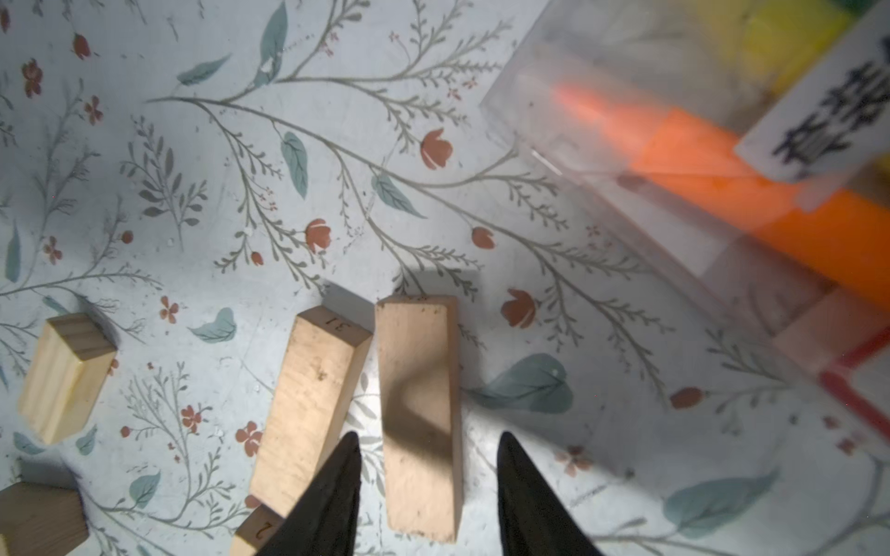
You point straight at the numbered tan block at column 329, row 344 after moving 3.3cm to the left and 1.9cm up.
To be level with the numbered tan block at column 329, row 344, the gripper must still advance 2.3cm.
